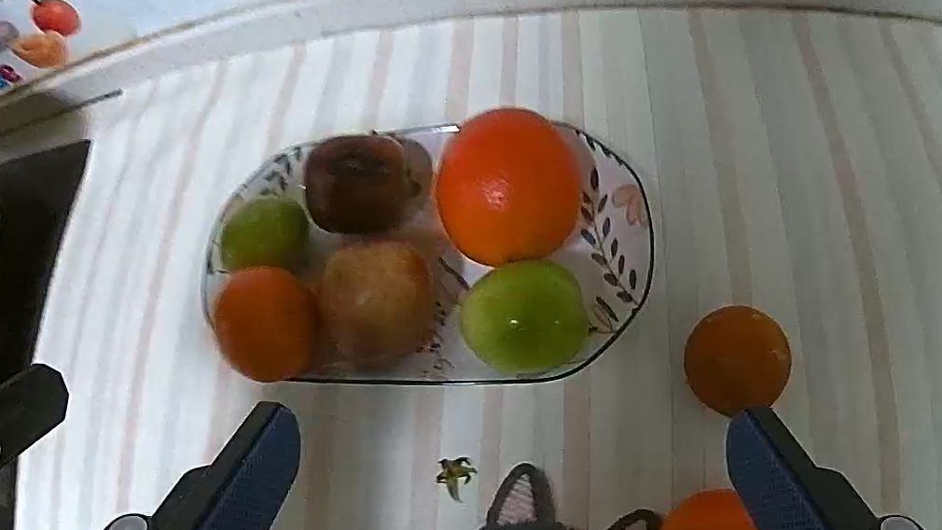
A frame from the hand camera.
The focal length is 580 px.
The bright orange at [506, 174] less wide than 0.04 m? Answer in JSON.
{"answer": false}

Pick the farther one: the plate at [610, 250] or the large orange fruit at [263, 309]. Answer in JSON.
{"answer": "plate"}

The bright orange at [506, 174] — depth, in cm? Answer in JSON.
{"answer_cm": 27.2}

